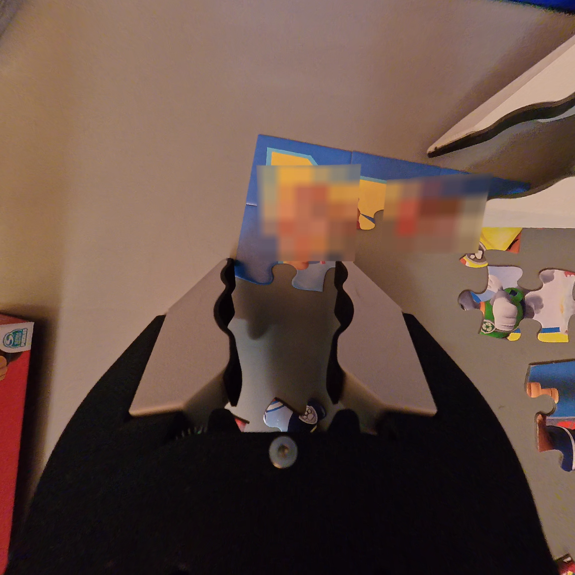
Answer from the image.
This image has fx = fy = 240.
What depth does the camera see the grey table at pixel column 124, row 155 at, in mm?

Approximately 148 millimetres.

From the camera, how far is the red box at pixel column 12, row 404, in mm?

Approximately 134 millimetres.

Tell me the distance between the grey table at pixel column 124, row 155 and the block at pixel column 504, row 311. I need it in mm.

257 millimetres or so.

